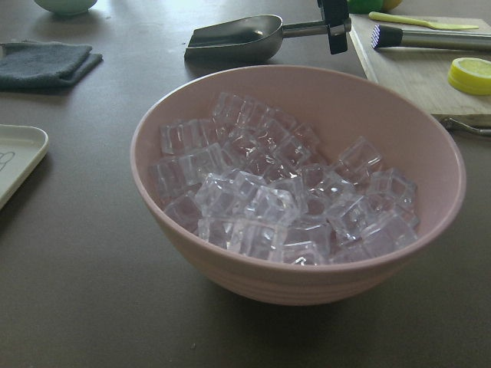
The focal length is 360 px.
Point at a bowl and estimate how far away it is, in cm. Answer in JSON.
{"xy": [345, 106], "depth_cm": 29.1}
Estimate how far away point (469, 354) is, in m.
0.22
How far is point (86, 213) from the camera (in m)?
0.30
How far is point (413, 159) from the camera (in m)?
0.25
